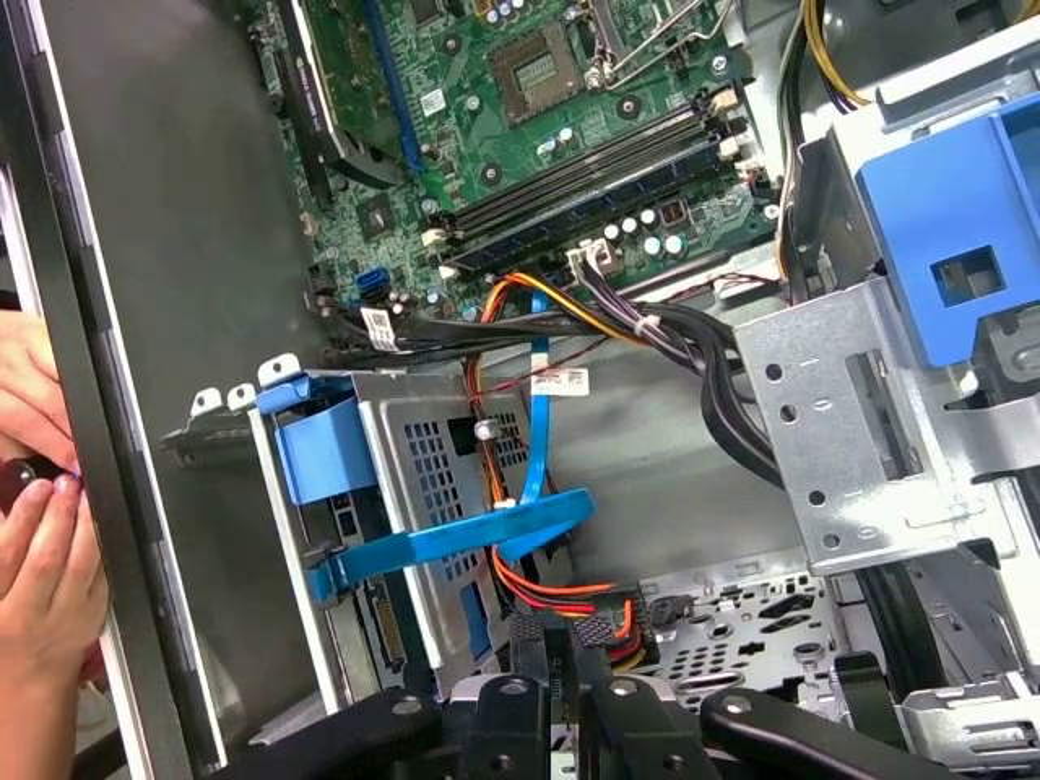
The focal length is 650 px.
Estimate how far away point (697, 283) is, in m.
0.30
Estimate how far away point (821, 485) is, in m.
0.15
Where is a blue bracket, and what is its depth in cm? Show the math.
Pixel: (954, 195)
Opposite edges: (943, 130), (1012, 308)
Span in the image = sqrt((1012 - 943)^2 + (308 - 130)^2) = 191 px
Physical span ≈ 3.8 cm
Distance from the camera = focal length * physical span / span in the image = 650 * 3.8 / 191 = 12.9 cm
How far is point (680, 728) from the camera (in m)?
0.10
